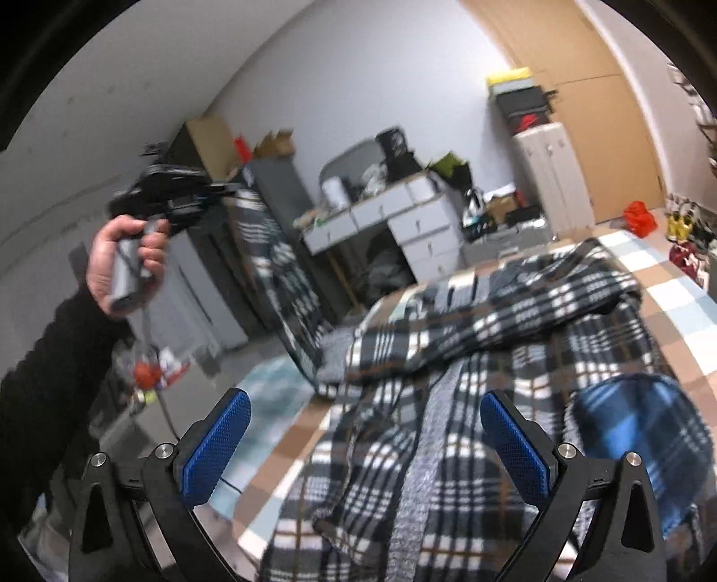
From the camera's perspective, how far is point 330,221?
5.085ft

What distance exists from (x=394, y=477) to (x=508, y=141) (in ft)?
5.95

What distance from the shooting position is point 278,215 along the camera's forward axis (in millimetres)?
1669

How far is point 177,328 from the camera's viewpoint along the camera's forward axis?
243.2 cm

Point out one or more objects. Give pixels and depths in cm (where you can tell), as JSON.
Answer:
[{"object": "plaid jacket", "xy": [516, 323], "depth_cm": 26.6}, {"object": "sleeve", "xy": [278, 278]}]

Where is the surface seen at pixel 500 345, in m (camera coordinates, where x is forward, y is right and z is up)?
(0.285, 0.154, -0.042)

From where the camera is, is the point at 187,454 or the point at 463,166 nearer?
the point at 187,454

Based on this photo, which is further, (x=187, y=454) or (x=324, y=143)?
(x=324, y=143)

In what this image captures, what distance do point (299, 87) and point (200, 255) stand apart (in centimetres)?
172.6

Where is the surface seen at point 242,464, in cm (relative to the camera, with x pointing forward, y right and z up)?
(46.0, -25.1, -31.7)

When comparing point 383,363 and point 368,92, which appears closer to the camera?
point 383,363

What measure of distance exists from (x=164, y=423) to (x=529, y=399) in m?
1.14

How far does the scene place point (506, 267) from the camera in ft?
1.48

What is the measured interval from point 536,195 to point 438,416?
1.39 m

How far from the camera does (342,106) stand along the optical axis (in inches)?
61.27

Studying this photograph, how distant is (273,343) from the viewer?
2.24 m

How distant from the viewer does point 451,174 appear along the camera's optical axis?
1.33 metres

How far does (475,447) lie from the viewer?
0.618 feet
